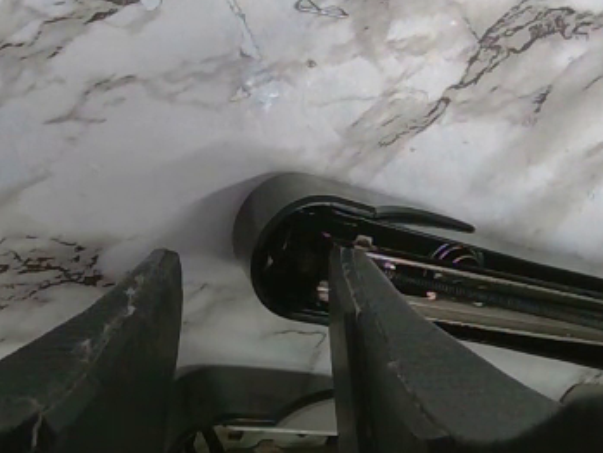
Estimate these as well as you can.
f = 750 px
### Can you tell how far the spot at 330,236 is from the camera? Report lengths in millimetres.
153

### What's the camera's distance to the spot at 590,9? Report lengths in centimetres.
19.0

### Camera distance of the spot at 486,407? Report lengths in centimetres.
7.4

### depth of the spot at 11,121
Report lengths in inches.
5.7

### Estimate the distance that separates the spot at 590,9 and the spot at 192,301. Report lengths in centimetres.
12.5

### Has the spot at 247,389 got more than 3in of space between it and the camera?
Yes

